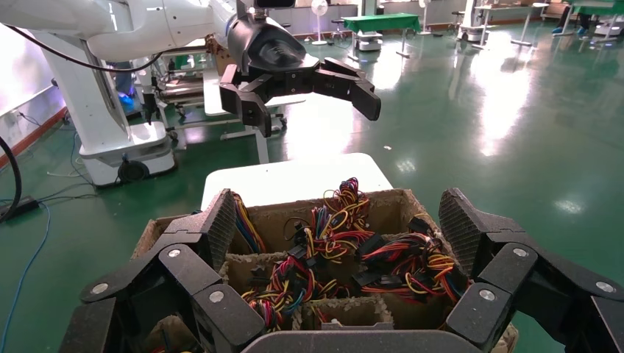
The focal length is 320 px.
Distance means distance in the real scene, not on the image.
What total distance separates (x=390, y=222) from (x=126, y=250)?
1708 mm

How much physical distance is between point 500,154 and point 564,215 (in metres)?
0.718

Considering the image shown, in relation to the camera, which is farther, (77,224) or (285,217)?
(77,224)

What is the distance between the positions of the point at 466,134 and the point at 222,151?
6.814 feet

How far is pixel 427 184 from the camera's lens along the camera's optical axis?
216.3 cm

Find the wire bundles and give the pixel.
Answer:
(405,265)

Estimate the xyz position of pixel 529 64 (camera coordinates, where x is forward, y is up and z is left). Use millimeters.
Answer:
(4420, 1611, -2991)

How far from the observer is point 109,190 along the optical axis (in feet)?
7.378

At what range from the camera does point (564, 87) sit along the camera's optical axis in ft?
11.937

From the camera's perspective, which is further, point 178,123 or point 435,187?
point 178,123

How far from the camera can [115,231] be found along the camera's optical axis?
1.877 meters

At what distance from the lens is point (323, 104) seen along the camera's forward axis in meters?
3.486

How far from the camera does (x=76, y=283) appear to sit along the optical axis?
1.570 meters

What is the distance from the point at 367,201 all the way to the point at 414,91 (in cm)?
353.7

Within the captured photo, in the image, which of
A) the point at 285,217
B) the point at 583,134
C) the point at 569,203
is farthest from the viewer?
the point at 583,134

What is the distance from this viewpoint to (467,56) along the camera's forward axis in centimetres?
488.2

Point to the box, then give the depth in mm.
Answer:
[286,213], 490 mm

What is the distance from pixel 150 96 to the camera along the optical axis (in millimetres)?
2063

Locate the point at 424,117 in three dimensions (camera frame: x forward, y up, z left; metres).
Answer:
(3.072, 0.603, -1.061)
